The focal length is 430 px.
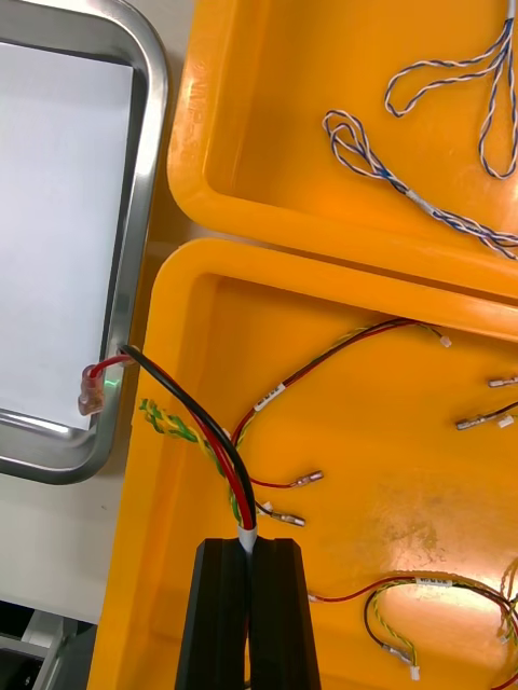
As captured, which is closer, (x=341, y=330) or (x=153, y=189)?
(x=153, y=189)

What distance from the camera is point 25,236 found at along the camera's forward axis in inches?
9.78

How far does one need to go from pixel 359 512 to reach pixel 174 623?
6.30 inches

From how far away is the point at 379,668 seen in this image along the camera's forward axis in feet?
0.989

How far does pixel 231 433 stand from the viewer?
0.269 metres

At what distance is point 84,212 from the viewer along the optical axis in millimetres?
243

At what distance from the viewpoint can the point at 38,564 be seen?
308mm

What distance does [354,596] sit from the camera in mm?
289

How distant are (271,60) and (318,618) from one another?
35.1cm

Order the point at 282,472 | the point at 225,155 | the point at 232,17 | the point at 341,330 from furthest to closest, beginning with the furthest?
the point at 282,472 → the point at 341,330 → the point at 225,155 → the point at 232,17

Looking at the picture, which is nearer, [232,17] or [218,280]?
[232,17]

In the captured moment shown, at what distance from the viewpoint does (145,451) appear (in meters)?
0.205

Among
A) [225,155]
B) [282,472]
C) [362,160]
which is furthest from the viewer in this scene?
[282,472]

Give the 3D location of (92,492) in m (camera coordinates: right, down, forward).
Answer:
(-0.108, 0.101, 0.290)

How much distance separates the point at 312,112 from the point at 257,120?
0.097ft

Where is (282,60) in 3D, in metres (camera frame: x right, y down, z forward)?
(0.017, -0.148, 0.220)

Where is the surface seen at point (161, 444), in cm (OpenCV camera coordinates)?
(-4.2, 4.8, 20.4)

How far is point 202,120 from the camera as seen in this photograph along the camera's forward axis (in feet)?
0.557

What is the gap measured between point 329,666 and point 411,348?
0.786ft

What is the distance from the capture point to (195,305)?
0.194 metres

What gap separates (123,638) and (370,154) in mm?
294

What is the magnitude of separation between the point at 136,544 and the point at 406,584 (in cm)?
18.7

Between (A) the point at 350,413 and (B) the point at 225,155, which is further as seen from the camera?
(A) the point at 350,413
